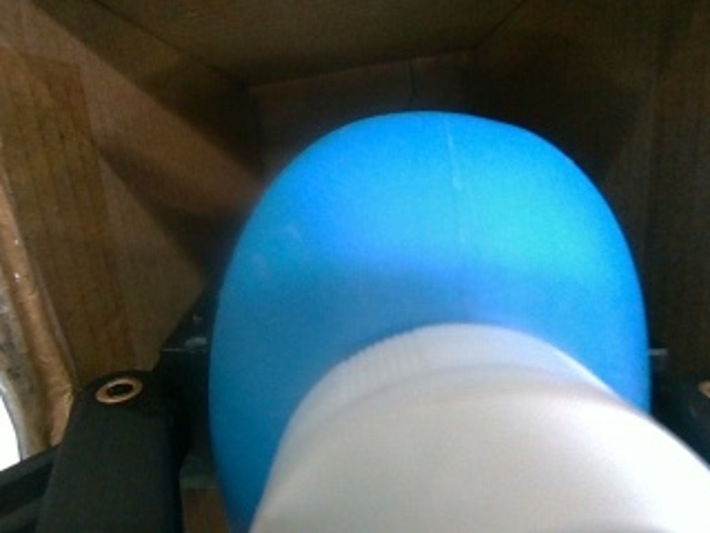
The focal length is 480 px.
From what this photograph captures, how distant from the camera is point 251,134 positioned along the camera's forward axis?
0.643 ft

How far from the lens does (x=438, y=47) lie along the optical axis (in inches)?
7.22

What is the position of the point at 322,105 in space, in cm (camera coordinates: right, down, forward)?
(-1.4, -6.8, 20.3)

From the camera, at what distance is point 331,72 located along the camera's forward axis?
0.199m

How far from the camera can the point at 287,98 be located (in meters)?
0.202

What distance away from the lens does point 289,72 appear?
0.188 meters

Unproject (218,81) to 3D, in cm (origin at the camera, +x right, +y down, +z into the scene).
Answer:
(-4.7, -6.4, 16.5)

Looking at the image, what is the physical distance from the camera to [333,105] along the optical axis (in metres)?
0.203

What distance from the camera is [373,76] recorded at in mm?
200

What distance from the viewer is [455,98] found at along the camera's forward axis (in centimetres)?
20.0

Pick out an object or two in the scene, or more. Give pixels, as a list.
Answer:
- blue bottle [427,300]
